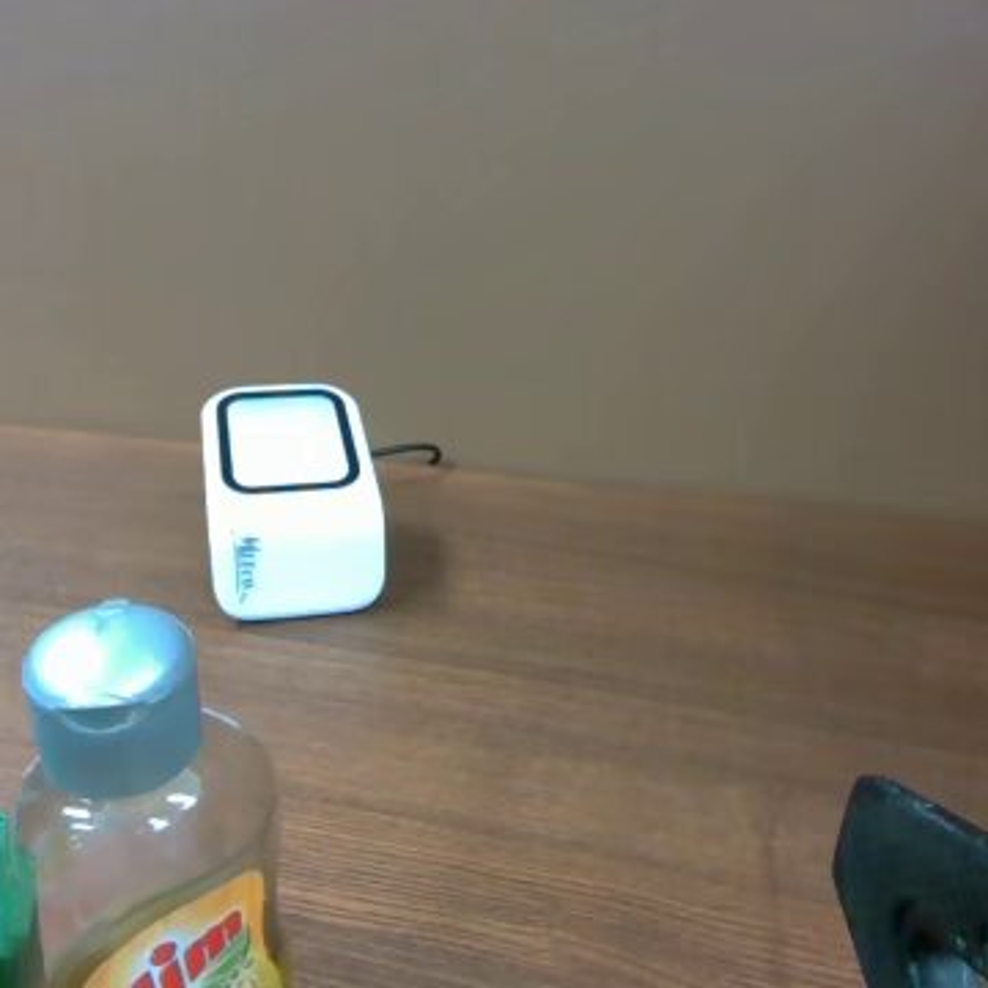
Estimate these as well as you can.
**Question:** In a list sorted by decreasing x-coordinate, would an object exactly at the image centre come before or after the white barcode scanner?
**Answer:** before

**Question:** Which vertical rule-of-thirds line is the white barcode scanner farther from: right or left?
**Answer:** right

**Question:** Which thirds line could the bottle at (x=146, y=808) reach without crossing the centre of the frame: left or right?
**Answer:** left

